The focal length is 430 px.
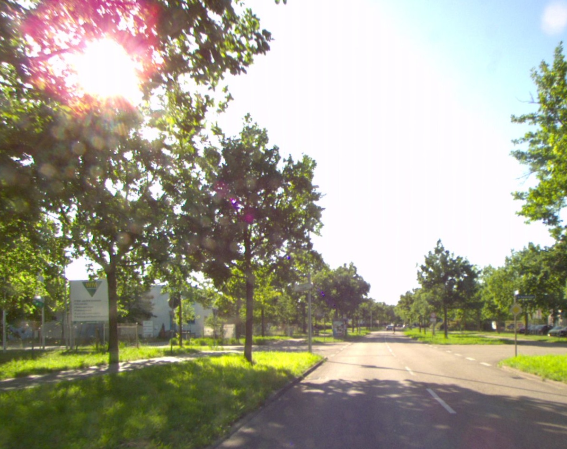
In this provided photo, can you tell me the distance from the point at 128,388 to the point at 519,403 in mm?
9710

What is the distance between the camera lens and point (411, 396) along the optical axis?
29.7ft

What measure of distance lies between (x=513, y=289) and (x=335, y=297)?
68.3 feet

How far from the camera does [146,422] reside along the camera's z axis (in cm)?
710

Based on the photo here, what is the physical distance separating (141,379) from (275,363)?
5231 millimetres

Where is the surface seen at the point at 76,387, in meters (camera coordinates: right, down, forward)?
(-5.05, 4.05, 11.10)

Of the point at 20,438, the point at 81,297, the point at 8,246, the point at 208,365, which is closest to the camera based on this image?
the point at 20,438

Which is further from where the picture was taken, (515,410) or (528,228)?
(528,228)

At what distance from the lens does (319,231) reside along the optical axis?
19.0 metres

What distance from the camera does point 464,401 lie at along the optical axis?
820 centimetres

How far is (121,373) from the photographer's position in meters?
14.8

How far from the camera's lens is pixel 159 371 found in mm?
14530

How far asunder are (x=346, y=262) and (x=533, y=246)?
29.2 m

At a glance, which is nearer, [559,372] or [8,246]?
[559,372]

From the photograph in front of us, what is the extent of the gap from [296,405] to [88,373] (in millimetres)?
8923

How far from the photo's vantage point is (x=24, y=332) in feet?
67.1

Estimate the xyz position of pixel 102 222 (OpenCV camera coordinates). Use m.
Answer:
(-2.79, 0.05, 7.69)

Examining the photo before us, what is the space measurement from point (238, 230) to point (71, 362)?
30.6 ft

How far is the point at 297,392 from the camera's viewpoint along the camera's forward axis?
1060 cm

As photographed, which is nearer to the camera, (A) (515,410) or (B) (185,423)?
(B) (185,423)

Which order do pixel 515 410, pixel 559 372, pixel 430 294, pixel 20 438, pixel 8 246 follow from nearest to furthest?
pixel 20 438
pixel 515 410
pixel 559 372
pixel 8 246
pixel 430 294

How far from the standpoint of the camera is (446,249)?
47.0 meters

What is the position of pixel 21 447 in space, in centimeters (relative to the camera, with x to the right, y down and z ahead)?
(-337, 289, 575)
